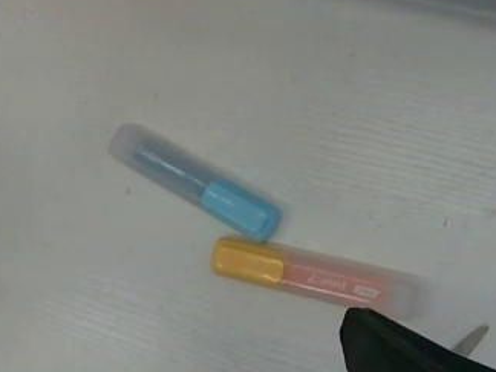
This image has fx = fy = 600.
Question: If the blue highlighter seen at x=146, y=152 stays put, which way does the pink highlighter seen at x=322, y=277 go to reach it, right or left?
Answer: Left.

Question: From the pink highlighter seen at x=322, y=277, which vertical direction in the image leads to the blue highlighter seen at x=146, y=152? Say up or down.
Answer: Up.

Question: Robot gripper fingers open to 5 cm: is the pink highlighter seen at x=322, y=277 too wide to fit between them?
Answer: Nope.

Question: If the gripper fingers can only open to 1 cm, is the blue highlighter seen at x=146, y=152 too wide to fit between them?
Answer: Yep.

